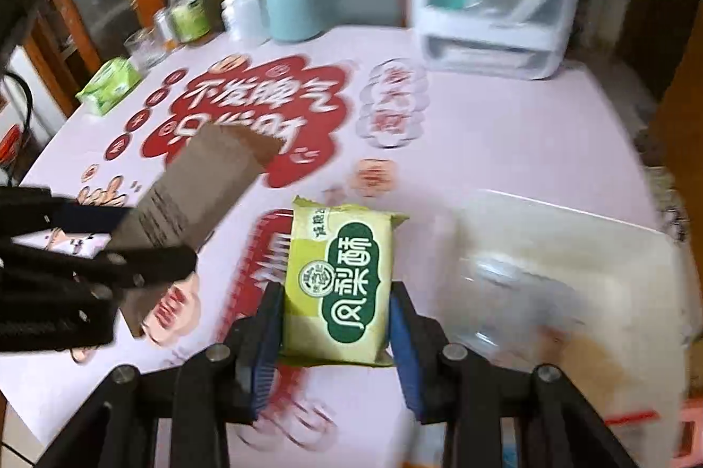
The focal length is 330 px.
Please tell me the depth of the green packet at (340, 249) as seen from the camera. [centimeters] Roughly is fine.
Roughly 12 cm from the viewpoint.
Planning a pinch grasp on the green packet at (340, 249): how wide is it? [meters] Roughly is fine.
My estimate is 0.04 m.
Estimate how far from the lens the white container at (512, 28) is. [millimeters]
377 mm from the camera.
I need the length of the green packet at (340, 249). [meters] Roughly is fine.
0.06 m.
